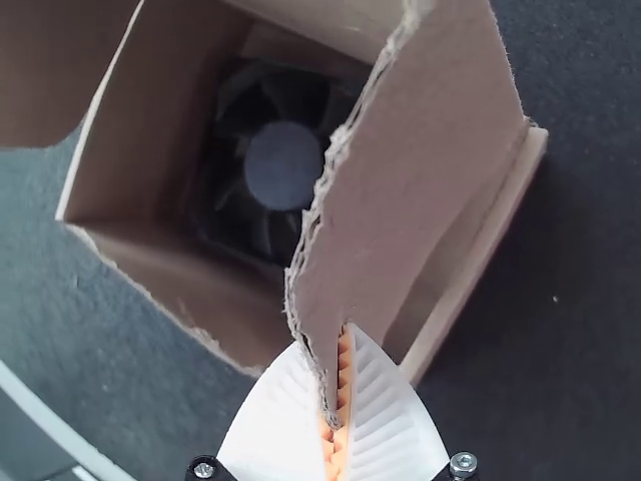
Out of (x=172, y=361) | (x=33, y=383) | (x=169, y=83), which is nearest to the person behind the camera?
(x=169, y=83)

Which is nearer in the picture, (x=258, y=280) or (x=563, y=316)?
(x=563, y=316)

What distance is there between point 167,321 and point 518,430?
0.213 meters

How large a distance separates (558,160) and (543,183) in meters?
0.013

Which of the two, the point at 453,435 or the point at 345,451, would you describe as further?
the point at 453,435

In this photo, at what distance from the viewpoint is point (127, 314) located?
0.338 m

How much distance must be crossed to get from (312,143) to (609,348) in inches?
6.91

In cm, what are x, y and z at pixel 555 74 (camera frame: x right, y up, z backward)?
(10.8, 8.4, -22.8)

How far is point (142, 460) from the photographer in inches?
13.78

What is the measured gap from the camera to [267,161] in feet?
0.890

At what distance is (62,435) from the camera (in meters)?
0.387

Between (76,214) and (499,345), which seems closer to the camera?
(76,214)

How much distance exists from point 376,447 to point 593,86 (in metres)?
0.199

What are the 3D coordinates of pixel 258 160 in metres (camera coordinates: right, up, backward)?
(-0.035, 0.046, -0.273)

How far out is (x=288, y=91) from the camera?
268 mm

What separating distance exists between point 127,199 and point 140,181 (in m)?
0.012

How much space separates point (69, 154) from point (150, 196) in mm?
130

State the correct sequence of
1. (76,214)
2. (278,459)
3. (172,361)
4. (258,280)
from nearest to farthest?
(278,459) < (76,214) < (258,280) < (172,361)

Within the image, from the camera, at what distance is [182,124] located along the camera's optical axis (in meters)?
0.272

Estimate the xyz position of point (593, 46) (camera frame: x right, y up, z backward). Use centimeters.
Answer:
(12.8, 9.9, -21.9)

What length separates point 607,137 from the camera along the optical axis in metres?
0.221

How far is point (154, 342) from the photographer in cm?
33.1

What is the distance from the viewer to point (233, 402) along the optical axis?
0.311m
